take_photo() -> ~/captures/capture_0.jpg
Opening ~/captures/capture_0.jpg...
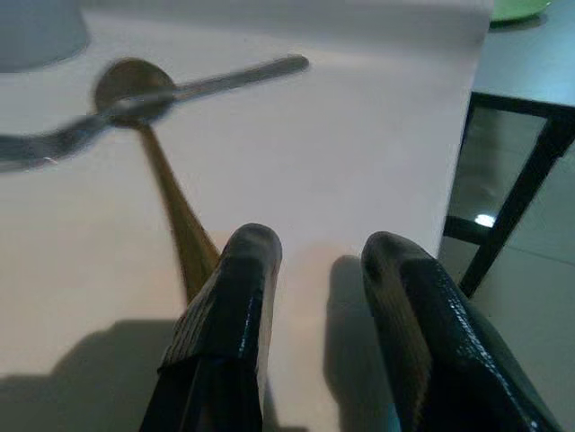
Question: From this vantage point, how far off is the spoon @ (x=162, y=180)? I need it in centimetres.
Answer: About 14.9 cm.

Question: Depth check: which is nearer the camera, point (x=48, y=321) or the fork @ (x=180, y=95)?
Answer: Point (x=48, y=321) is the nearer one.

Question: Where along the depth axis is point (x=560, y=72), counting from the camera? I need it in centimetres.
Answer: I'd say 40.3 cm.

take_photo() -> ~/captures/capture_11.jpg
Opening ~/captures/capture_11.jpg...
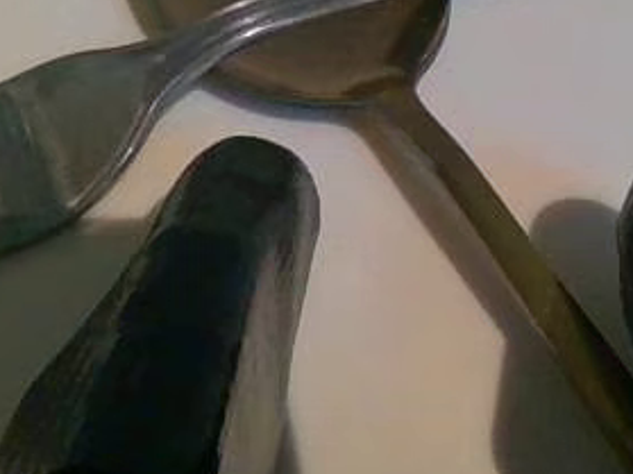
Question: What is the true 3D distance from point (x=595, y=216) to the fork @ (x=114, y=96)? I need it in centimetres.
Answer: That's roughly 6.5 cm.

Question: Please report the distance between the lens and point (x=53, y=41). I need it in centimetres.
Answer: Maybe 12.8 cm.

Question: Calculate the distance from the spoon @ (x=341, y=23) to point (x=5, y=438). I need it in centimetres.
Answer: They're about 7.8 cm apart.

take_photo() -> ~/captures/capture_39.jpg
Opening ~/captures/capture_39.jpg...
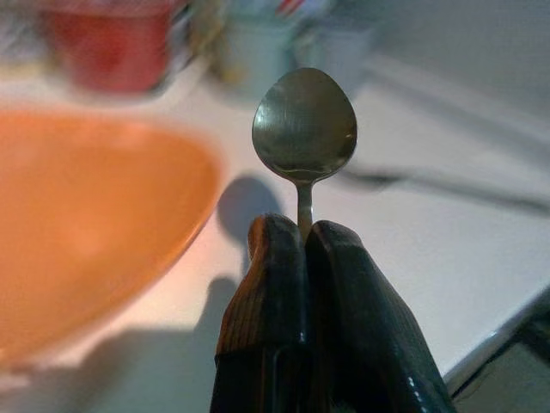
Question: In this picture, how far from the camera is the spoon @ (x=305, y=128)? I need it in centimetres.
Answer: The camera is 14.1 cm from the spoon @ (x=305, y=128).

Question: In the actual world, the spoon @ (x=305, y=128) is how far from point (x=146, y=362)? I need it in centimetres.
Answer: 11.4 cm

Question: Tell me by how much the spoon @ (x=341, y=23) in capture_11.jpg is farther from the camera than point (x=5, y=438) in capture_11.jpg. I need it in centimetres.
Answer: The spoon @ (x=341, y=23) in capture_11.jpg is farther by 5.9 cm.

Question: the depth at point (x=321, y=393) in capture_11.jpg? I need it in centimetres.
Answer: Depth: 10.4 cm.

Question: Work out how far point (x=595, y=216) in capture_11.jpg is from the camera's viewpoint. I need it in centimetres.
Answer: It's about 11.2 cm away.

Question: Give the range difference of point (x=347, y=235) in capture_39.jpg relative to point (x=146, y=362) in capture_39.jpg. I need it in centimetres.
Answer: That's about -5.4 cm.

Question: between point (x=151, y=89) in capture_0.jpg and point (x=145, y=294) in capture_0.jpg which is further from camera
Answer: It would be point (x=151, y=89) in capture_0.jpg.

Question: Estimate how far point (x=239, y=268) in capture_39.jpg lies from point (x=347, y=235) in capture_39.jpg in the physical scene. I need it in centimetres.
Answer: roughly 10.8 cm

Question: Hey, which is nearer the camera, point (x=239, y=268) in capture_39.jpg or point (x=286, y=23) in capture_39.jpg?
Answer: Point (x=239, y=268) in capture_39.jpg is closest.

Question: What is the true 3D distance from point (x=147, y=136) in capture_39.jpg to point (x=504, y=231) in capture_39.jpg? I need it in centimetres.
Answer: I'd say 26.6 cm.

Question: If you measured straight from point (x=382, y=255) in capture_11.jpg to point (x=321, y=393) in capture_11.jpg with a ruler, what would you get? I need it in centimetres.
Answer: Close to 1.8 cm.

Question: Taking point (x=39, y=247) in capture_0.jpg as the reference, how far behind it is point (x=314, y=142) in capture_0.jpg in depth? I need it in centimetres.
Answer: It's 4.0 cm deeper.

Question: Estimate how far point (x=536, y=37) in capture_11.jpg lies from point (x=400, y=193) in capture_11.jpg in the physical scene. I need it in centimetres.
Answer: That's roughly 3.3 cm.

